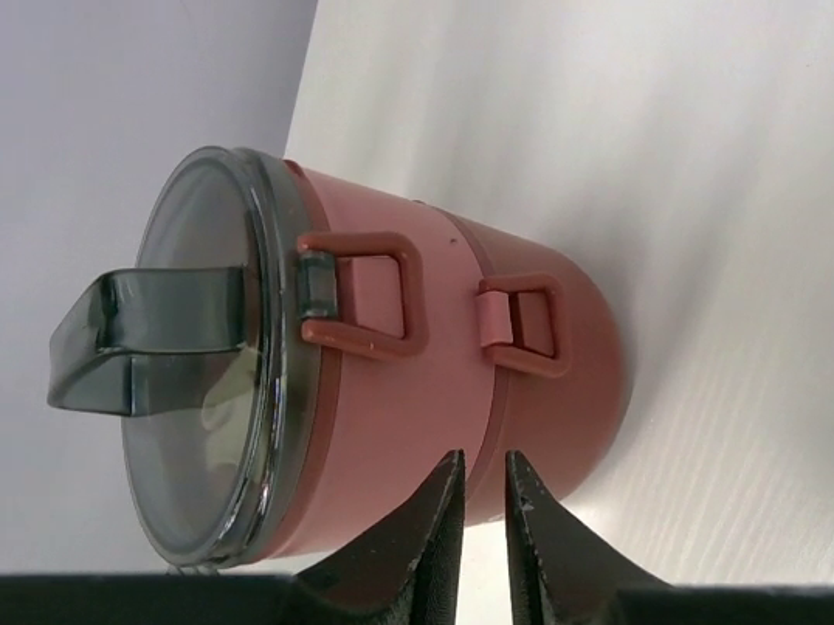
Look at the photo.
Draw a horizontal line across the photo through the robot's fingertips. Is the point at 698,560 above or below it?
In the photo, the point at 698,560 is below the robot's fingertips.

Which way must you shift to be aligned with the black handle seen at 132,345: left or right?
Left, judging by the image.

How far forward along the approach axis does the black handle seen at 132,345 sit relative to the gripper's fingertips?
2.9 centimeters ahead.

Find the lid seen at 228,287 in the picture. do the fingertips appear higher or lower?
The fingertips are lower in the picture.

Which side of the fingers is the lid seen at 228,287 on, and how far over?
6.9 centimeters left, more or less.

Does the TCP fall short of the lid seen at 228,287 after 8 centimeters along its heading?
Nope

